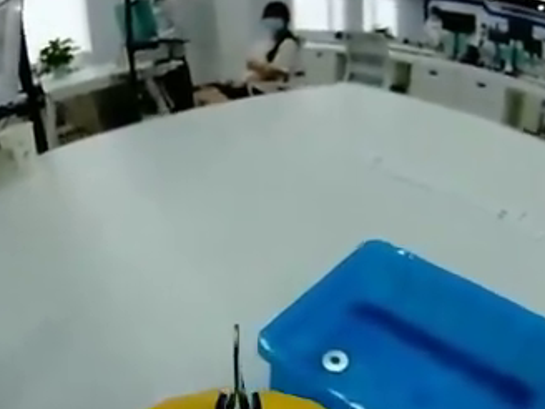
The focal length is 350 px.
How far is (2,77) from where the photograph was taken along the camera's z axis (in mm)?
552

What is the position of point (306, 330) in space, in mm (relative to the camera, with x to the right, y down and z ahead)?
(21, 73, 197)

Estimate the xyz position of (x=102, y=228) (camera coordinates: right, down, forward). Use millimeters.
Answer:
(-182, 25, 345)

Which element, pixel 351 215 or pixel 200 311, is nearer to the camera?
pixel 200 311

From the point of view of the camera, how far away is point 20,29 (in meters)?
0.49

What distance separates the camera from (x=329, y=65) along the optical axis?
2.92 metres

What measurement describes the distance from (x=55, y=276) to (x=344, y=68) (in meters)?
3.05

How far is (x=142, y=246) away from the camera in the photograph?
0.32 m

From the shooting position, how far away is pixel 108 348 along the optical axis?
0.21 m

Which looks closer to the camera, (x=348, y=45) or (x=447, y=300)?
(x=447, y=300)

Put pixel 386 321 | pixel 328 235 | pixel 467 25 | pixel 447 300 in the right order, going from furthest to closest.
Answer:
pixel 467 25 → pixel 328 235 → pixel 386 321 → pixel 447 300

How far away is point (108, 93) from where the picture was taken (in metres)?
2.32

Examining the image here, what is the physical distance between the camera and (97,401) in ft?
0.56

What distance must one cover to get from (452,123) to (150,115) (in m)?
2.03

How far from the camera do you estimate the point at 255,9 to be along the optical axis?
145.01 inches

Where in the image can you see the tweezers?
(238, 371)

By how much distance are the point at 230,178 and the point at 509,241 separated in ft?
1.14

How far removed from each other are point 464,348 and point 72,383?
0.26 meters
